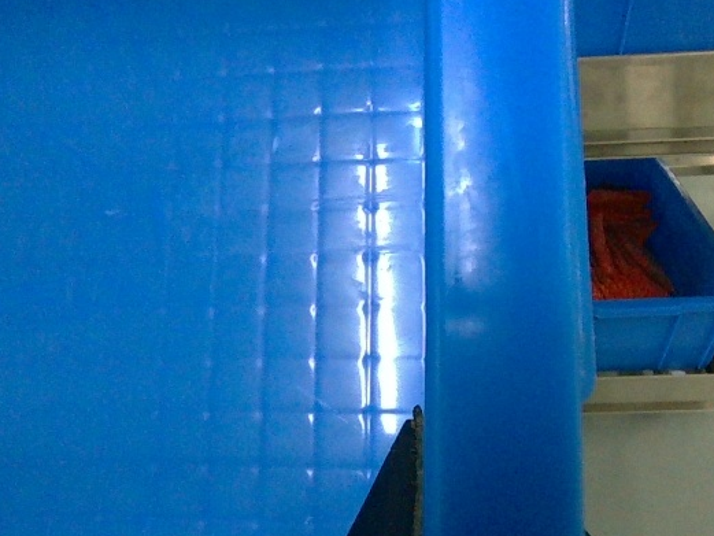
Farther one, the surface at (303, 74) or the surface at (457, 140)? surface at (303, 74)
Please tell me the depth of the surface at (232, 28) as seen from the camera. Report lengths in centimetres. 25.1
Work out how far the surface at (304, 228) is from the camera's viewpoint. Report lengths in centimetres. 22.9
what depth is the surface at (156, 409) at
Report lengths in centimetres. 22.1
what depth is the surface at (296, 126) at
Report lengths in centimetres. 24.0
